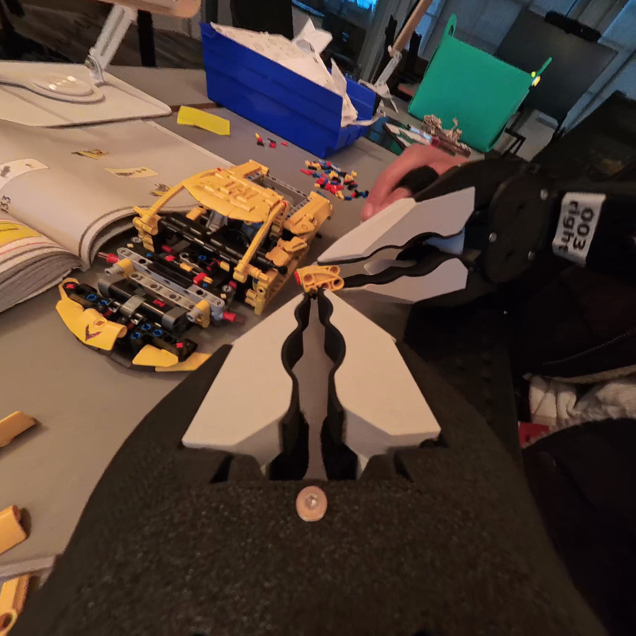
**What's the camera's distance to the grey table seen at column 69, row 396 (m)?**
0.152 m

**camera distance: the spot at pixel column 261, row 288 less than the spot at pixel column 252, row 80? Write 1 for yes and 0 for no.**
1

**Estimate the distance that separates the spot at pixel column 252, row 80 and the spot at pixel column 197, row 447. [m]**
0.607 m

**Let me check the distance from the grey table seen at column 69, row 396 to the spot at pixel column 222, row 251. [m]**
0.127 m

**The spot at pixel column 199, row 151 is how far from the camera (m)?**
0.377 m

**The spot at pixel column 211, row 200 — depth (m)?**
0.199 m

